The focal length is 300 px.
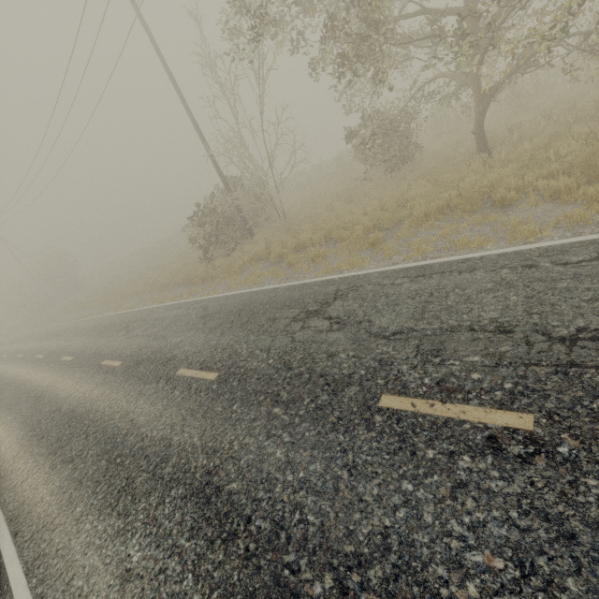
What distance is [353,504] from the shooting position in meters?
2.87

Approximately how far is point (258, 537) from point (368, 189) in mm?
14274

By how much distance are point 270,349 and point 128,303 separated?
52.1 feet

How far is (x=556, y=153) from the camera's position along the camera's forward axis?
24.1ft

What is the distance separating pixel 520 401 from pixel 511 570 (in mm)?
1436

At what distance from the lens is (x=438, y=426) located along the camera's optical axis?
3111 mm

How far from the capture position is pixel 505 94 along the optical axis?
1459cm

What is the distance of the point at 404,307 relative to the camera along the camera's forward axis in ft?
16.9

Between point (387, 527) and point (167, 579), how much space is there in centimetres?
241

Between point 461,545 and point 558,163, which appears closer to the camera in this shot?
point 461,545

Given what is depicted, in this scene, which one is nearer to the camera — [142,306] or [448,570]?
[448,570]

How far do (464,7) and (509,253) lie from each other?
855 cm

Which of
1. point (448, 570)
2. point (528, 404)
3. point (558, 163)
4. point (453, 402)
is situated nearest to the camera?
point (448, 570)

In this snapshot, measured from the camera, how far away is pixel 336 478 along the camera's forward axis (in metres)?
3.15

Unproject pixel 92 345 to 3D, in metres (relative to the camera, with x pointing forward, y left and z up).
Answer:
(12.65, 8.76, -1.96)

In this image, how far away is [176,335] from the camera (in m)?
9.04

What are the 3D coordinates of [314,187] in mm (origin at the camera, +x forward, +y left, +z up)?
(21922, -1130, 8186)

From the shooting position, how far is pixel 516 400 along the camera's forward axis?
117 inches

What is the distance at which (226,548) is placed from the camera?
3.09 m

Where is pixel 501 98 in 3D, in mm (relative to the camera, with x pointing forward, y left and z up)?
(15320, -10317, 10269)

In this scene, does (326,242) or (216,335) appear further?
(326,242)

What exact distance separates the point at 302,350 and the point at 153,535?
319cm

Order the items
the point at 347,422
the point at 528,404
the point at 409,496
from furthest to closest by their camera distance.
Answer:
the point at 347,422 → the point at 528,404 → the point at 409,496
